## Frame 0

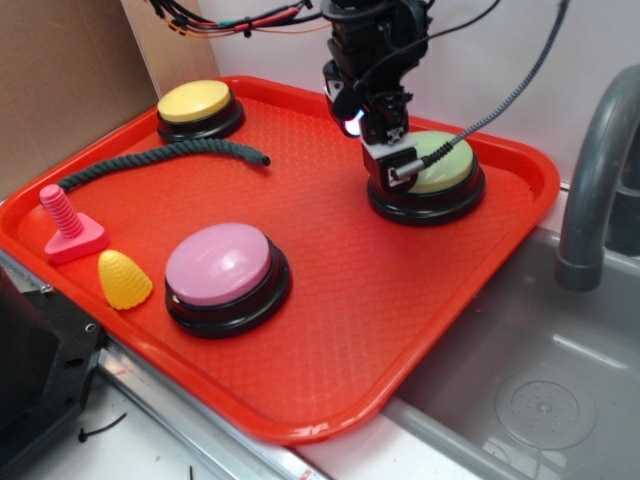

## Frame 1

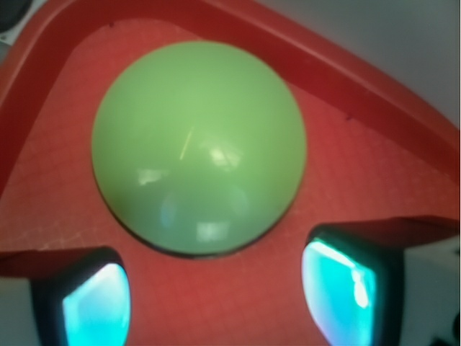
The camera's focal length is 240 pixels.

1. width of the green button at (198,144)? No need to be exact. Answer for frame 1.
7 centimetres
